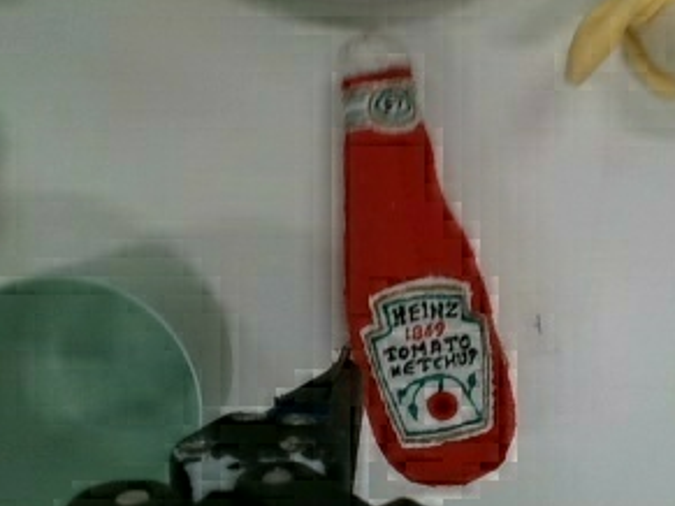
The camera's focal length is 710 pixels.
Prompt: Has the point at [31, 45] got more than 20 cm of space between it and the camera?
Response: Yes

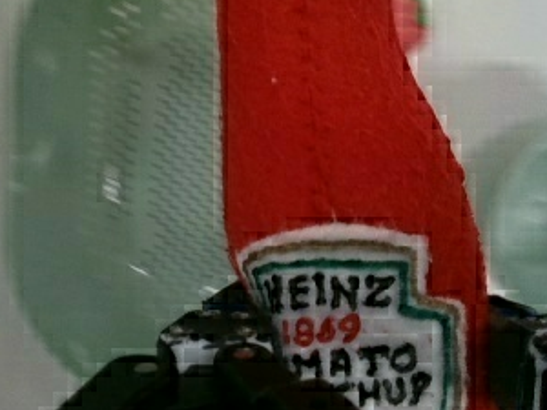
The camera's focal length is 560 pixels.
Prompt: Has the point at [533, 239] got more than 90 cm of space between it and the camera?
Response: No

